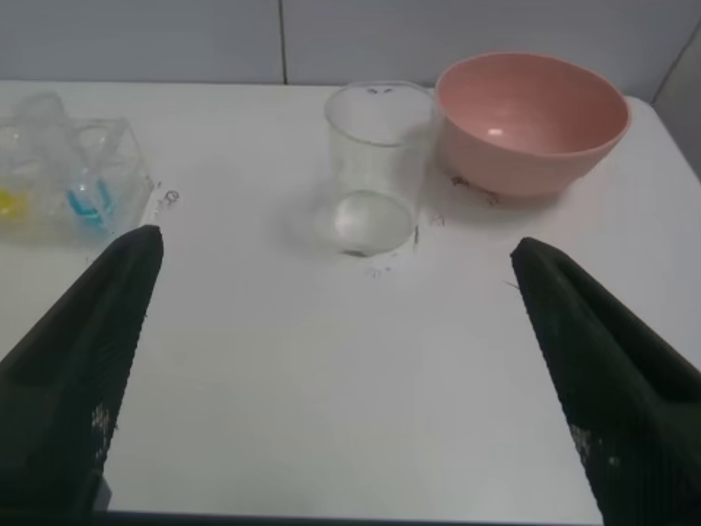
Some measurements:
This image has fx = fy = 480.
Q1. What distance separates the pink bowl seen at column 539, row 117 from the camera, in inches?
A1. Depth: 16.9 inches.

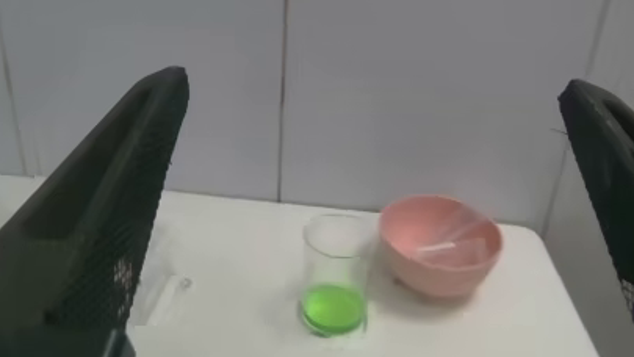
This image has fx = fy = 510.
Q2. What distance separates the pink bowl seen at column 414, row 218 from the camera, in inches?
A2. Depth: 26.4 inches.

